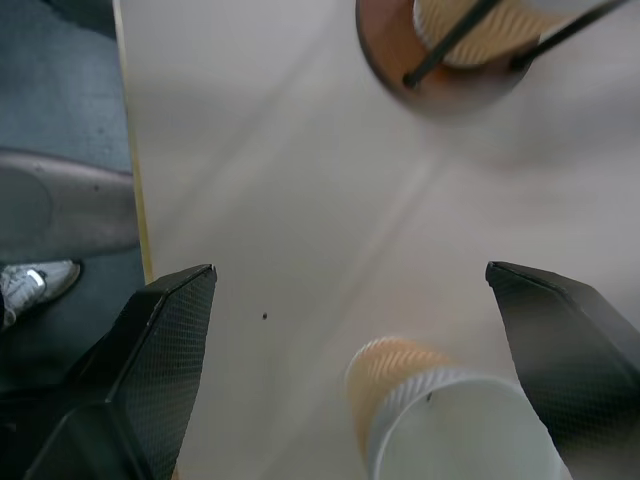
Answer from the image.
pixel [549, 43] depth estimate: 19.4 cm
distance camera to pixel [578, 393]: 7.0 cm
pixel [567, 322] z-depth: 7.2 cm
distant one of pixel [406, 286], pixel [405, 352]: Pixel [406, 286]
